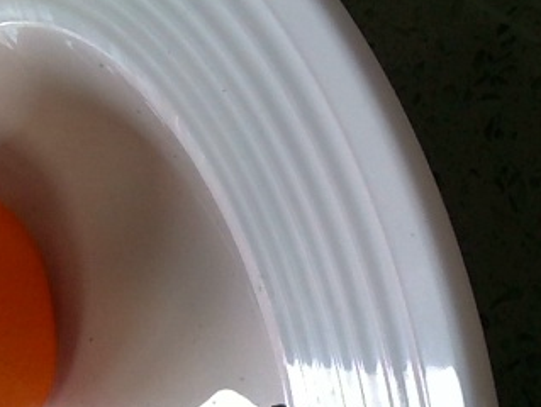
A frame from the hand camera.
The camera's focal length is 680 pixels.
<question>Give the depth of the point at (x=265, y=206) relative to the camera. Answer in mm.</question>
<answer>79 millimeters</answer>
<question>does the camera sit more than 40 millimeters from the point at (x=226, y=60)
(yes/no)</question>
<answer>yes</answer>
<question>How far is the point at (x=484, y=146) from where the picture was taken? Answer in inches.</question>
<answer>3.9 inches</answer>
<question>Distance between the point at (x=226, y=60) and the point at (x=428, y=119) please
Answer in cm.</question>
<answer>3.8 centimeters</answer>
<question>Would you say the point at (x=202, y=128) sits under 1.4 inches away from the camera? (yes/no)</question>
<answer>no</answer>
